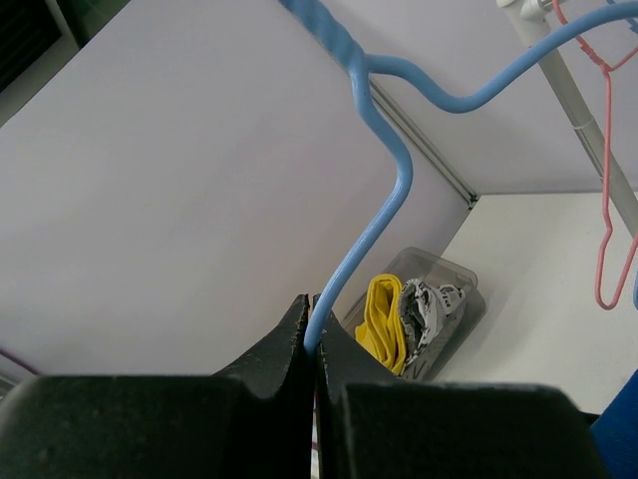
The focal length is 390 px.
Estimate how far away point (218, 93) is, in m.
0.868
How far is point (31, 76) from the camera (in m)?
2.742
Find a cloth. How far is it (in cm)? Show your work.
Location: (426, 304)
Edges: (398, 300), (439, 332)
Size in pixels = √((439 - 398)² + (332 - 300)²) = 52 px
Physical size ≈ 9.9 cm
Depth = focal length × physical size / size in pixels = 390 × 9.9 / 52 = 74.2 cm
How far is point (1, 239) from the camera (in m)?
0.747
